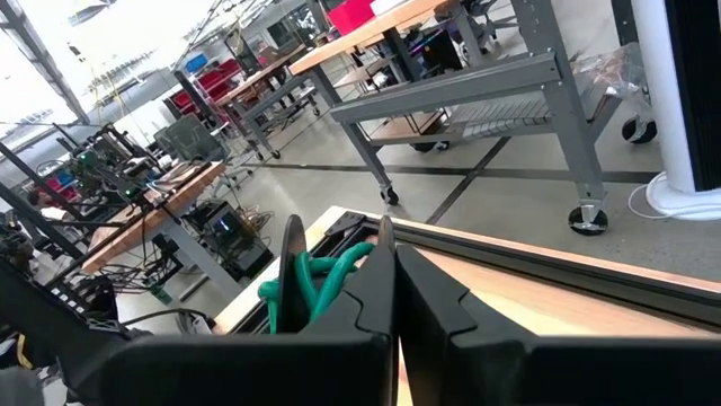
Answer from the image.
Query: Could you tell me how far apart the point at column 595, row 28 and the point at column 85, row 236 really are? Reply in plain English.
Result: The straight-line distance between the point at column 595, row 28 and the point at column 85, row 236 is 147.8 in.
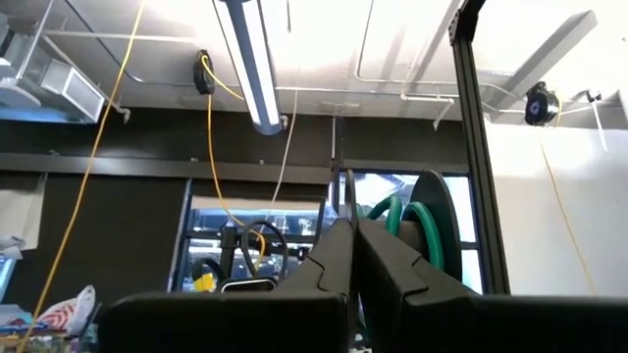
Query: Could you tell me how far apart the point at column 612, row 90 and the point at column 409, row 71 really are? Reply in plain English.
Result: The straight-line distance between the point at column 612, row 90 and the point at column 409, row 71 is 68.9 in.
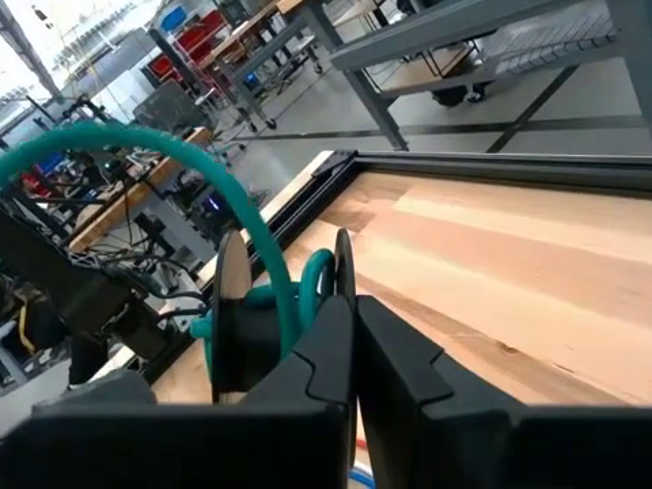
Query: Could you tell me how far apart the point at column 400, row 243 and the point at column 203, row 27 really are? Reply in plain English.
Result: The straight-line distance between the point at column 400, row 243 and the point at column 203, row 27 is 202.0 in.
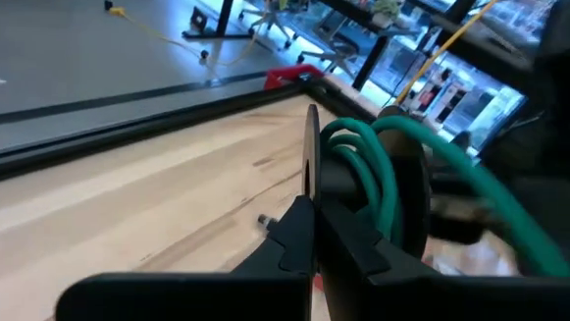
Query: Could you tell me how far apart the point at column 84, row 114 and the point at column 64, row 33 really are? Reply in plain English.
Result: The straight-line distance between the point at column 84, row 114 and the point at column 64, row 33 is 35.7 in.
